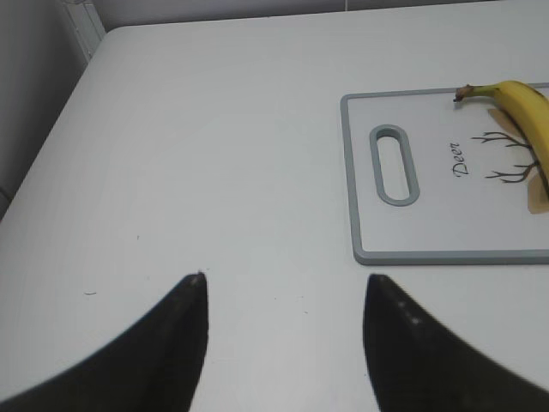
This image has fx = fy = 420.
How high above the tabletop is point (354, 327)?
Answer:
0.0 inches
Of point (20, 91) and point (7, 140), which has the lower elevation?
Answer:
Point (7, 140)
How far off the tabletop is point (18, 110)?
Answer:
1.1 inches
